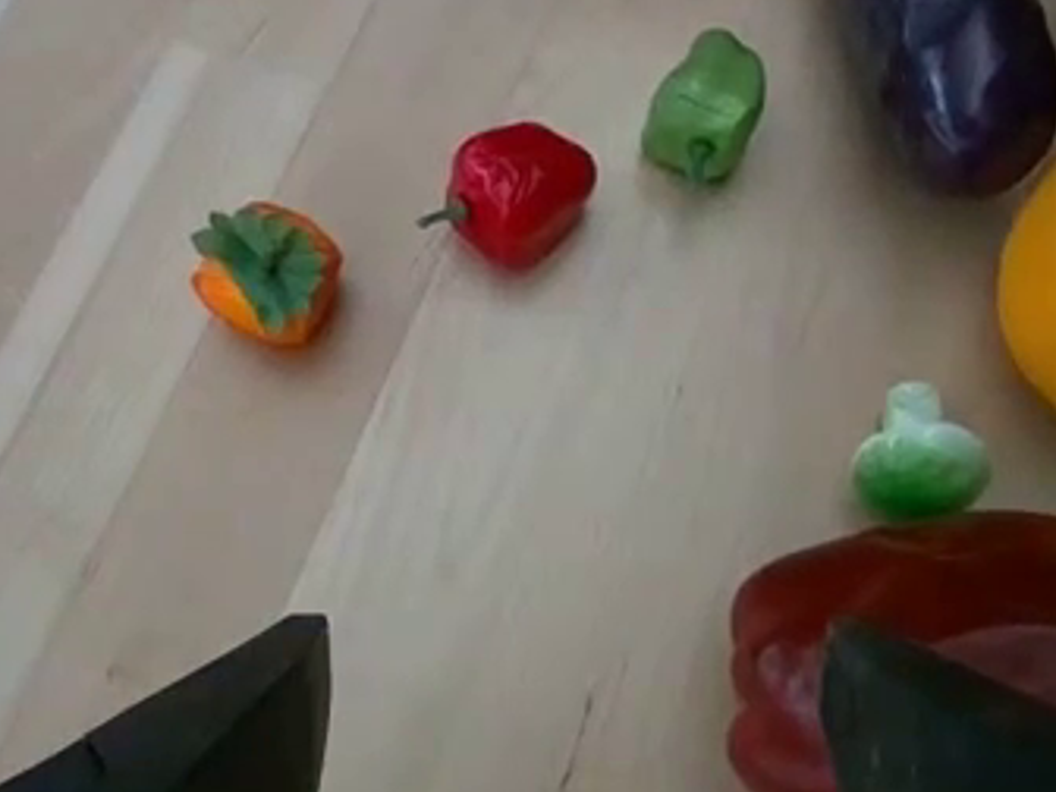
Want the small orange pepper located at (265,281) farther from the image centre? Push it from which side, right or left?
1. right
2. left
1.

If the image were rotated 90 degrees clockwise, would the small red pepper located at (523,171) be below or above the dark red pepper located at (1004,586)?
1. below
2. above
2.

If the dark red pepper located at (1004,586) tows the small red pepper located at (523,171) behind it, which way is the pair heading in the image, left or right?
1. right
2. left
1.

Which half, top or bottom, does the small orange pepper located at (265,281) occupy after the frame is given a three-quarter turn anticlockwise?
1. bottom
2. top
2.

